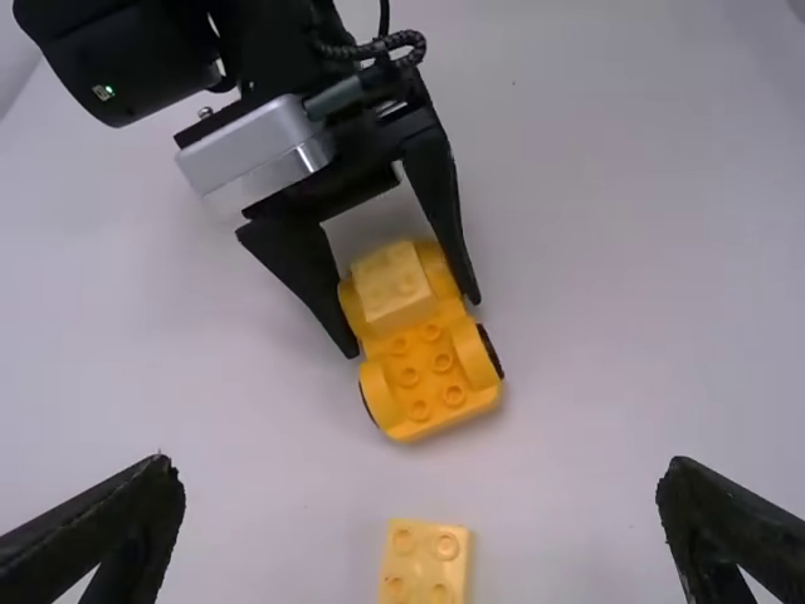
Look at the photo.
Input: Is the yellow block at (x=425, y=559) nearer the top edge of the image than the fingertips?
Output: no
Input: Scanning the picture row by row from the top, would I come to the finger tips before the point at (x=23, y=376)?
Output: no
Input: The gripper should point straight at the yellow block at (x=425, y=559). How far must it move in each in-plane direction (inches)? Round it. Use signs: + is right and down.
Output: 0, 4
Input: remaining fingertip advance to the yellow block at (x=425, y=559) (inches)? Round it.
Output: 2
